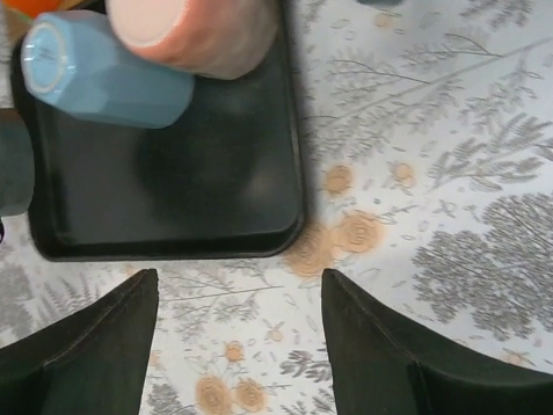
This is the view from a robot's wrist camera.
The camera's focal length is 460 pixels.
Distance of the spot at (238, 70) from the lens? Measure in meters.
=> 0.34 m
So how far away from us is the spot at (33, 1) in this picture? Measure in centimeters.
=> 42 cm
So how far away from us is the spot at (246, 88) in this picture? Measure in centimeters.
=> 35 cm
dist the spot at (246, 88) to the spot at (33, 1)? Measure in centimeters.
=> 24 cm
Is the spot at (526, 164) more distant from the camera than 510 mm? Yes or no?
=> no
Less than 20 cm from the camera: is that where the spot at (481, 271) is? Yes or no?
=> no
